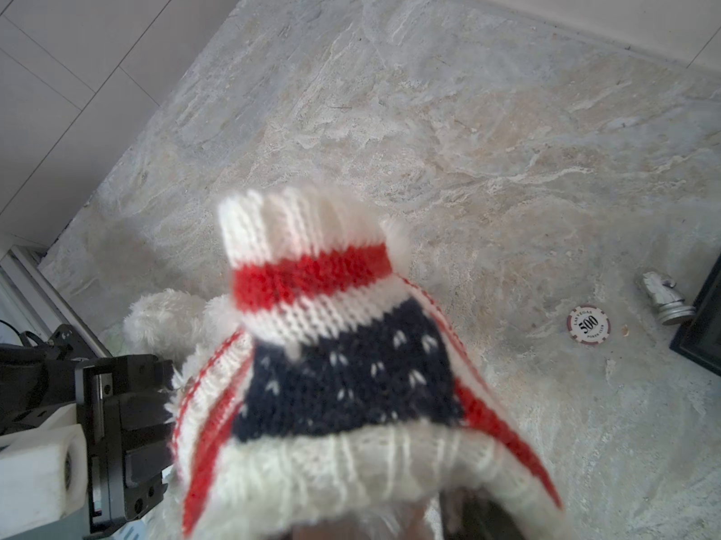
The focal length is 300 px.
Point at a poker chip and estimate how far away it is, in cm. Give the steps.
Pixel: (588, 324)
Edge pixels: (588, 306), (588, 344)
Size in pixels = 344 - 306 = 38 px
True size ≈ 3.9 cm
Depth = focal length × true size / size in pixels = 300 × 3.9 / 38 = 30.8 cm
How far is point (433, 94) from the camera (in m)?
0.434
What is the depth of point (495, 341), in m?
0.344
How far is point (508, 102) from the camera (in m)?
0.406
